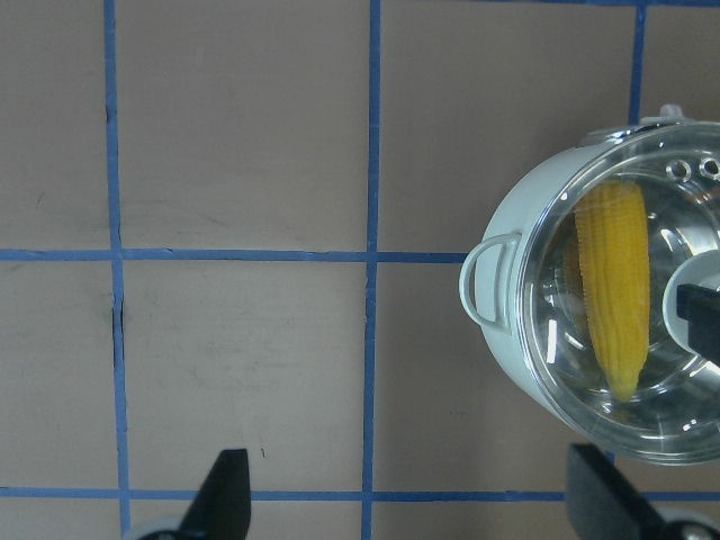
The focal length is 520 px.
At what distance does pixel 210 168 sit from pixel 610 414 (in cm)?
39.8

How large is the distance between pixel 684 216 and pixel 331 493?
409 mm

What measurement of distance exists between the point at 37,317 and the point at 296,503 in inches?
12.14

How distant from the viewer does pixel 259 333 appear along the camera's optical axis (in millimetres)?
499

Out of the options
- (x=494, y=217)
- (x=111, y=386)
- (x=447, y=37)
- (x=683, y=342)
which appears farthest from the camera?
(x=111, y=386)

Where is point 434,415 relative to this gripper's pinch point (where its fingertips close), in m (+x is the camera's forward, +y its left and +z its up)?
(0.349, -0.057, -0.085)

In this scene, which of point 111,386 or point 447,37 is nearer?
point 447,37

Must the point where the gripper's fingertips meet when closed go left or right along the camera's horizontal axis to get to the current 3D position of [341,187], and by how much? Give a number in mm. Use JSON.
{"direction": "left", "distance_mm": 34}

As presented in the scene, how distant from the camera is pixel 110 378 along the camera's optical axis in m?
0.502

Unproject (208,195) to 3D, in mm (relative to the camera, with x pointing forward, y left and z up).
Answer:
(486, 146, 69)

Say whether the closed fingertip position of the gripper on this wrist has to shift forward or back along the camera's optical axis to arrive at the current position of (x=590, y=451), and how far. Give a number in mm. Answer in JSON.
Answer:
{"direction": "back", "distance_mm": 24}

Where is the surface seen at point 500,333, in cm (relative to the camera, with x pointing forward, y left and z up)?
(37.9, -9.8, -4.7)

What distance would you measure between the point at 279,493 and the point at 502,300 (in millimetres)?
307

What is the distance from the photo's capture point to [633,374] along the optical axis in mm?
418

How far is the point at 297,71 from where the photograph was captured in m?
0.475

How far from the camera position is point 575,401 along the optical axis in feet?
1.235

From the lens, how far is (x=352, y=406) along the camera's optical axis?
50.7 cm

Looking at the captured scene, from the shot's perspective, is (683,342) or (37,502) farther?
(37,502)

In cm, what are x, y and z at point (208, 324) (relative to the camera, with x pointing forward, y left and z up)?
(49.8, 14.9, -5.3)

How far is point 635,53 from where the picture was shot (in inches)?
18.74

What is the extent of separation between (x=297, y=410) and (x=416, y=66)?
0.343m

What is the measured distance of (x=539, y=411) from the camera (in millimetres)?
510

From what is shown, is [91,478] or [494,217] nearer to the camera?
[494,217]

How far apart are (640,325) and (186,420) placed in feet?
1.368

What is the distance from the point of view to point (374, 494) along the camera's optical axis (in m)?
0.517

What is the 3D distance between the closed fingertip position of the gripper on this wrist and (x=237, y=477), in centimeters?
5.2

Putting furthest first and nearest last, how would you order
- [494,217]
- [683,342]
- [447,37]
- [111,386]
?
[111,386] > [447,37] > [494,217] > [683,342]
